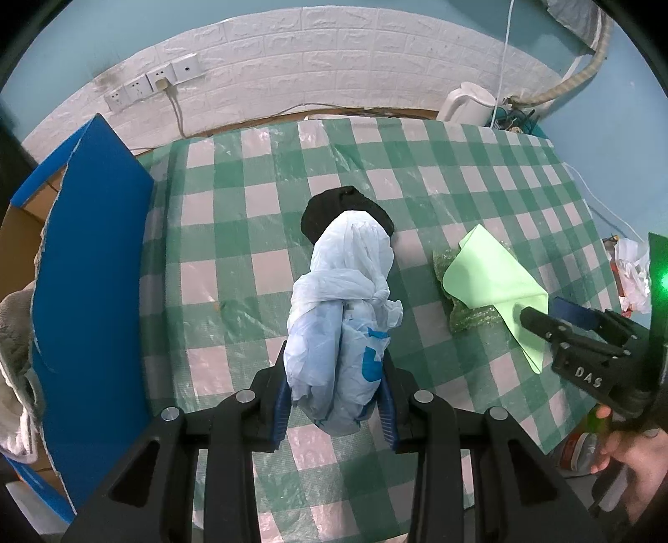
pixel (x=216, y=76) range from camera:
19.7 inches
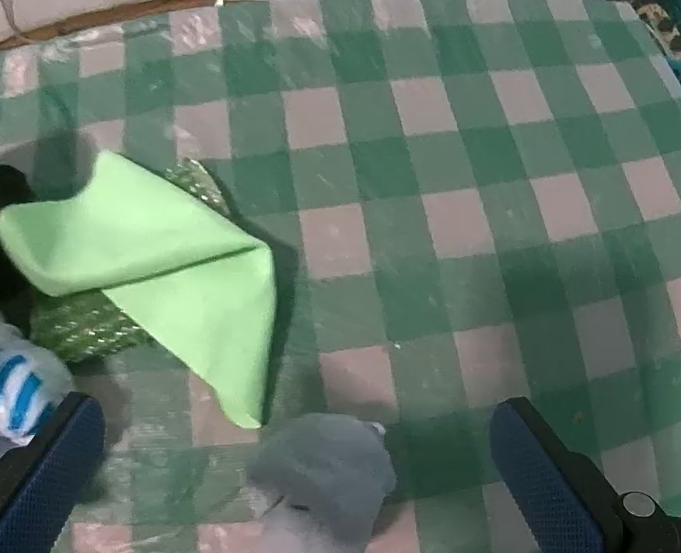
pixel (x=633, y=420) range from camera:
7.6 inches
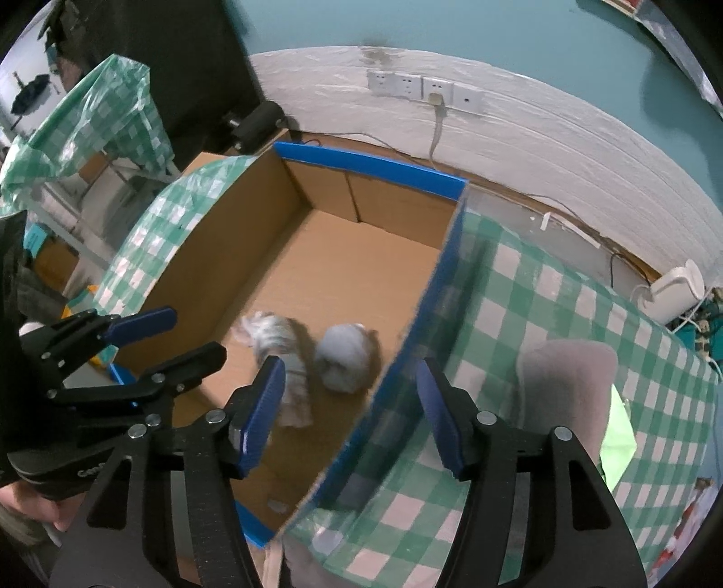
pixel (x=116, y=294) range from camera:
15.1 inches
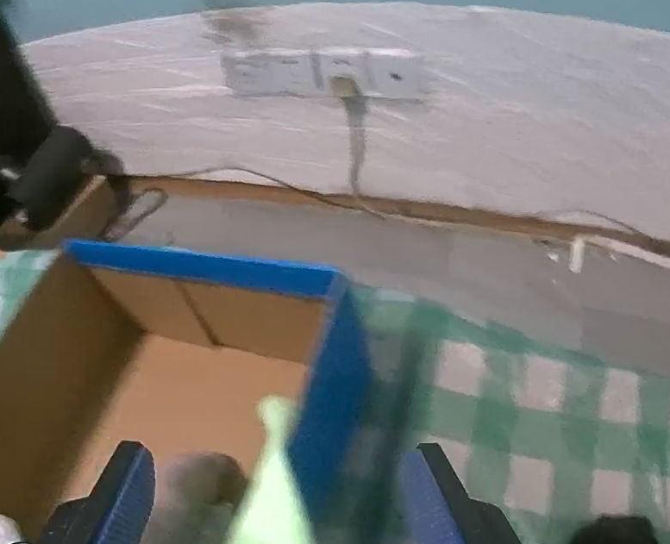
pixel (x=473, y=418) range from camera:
13.2 inches
